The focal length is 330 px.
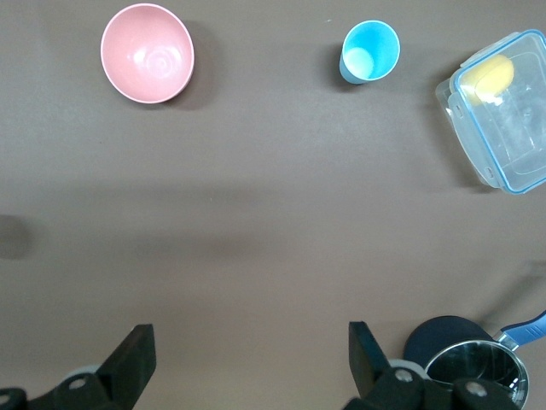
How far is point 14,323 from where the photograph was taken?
59.8cm

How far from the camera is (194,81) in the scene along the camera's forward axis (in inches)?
20.53

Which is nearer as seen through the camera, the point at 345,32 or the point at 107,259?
the point at 345,32

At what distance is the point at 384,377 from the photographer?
10.4cm

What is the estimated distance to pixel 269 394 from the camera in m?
0.618

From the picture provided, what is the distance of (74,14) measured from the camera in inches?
19.98

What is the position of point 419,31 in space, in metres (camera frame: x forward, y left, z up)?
(0.504, -0.222, 0.270)

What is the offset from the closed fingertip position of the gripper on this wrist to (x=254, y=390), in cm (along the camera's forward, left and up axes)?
(45.3, 2.8, -28.7)

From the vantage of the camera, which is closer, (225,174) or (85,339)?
(225,174)

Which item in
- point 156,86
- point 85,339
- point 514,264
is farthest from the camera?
point 85,339

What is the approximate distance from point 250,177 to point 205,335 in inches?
11.78

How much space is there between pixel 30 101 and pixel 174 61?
0.250 m

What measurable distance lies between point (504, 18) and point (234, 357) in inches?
28.10

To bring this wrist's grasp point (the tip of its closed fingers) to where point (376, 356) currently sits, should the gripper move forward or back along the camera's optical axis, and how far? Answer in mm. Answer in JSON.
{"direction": "back", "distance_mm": 47}

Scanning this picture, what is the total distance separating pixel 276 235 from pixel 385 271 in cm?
19.9

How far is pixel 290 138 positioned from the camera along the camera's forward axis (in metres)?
0.535

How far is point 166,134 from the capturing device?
53.6cm

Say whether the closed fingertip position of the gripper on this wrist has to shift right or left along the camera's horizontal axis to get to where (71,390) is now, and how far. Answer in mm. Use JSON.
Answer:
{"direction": "left", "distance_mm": 51}

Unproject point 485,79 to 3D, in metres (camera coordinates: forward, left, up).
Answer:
(0.451, -0.291, 0.174)

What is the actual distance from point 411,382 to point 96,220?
0.580 metres

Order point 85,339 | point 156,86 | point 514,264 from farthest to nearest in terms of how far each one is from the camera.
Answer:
point 85,339
point 514,264
point 156,86

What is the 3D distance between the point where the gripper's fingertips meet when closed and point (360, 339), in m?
0.056

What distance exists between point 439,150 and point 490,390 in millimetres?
509

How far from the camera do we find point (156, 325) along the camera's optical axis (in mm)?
596

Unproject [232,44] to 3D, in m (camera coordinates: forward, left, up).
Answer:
(0.512, 0.066, 0.251)

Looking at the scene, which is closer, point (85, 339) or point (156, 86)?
point (156, 86)

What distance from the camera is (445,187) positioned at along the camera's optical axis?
0.545m
